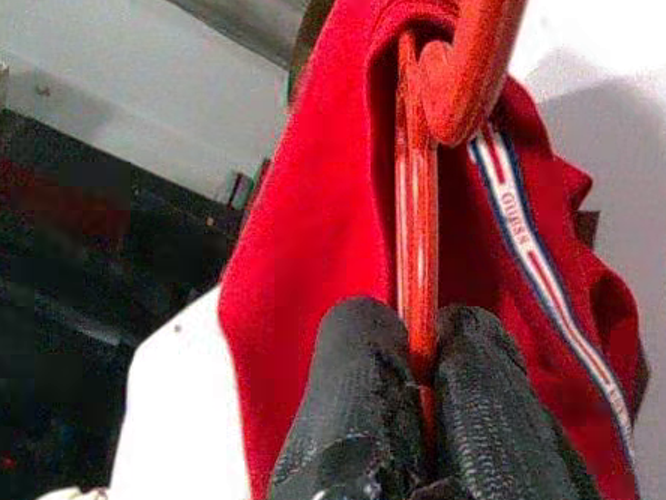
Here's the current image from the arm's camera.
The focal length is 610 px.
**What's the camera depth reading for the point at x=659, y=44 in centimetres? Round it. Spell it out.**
twenty-five centimetres

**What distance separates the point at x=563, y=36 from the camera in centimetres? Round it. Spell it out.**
thirty-four centimetres

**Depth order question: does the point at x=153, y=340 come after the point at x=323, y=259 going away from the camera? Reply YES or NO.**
YES

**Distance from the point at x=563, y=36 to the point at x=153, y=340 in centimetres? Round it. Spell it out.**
thirty-nine centimetres

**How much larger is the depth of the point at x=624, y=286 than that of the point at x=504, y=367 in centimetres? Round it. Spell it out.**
thirteen centimetres

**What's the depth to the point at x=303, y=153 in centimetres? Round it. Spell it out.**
eighteen centimetres

